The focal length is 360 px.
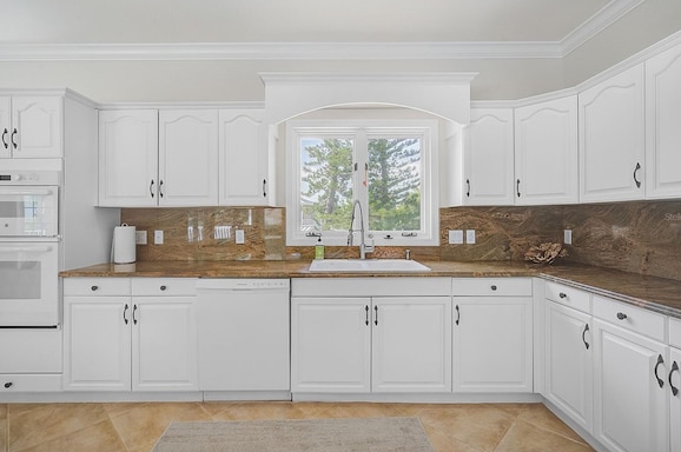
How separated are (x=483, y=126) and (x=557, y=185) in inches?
26.2

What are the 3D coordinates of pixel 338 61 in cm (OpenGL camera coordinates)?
(-2, 141, -308)

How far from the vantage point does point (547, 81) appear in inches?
123

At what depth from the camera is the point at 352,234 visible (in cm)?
308

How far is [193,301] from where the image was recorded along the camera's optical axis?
243 cm

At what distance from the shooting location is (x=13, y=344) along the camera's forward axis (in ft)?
7.87

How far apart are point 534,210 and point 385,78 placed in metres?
1.66

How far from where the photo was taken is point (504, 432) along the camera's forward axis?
222 cm

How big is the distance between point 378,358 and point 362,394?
282 mm

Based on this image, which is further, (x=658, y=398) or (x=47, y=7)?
(x=47, y=7)

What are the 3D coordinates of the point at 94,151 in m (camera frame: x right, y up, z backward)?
(-1.87, 0.57, -2.70)

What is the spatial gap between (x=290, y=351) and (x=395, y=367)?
2.32 feet

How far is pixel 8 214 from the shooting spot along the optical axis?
7.69ft

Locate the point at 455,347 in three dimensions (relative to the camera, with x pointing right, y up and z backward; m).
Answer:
(0.76, -0.81, -2.47)

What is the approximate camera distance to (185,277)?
2.41m

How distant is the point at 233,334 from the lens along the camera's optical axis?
2.43m

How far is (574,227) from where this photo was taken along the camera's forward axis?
9.68ft

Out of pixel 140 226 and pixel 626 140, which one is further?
pixel 140 226

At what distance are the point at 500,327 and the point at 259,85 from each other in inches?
105

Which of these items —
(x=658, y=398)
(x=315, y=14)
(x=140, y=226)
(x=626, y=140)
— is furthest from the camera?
(x=140, y=226)

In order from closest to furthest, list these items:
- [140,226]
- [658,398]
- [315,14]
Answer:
1. [658,398]
2. [315,14]
3. [140,226]

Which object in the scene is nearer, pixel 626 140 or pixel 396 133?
pixel 626 140

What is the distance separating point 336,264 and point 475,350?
1123mm
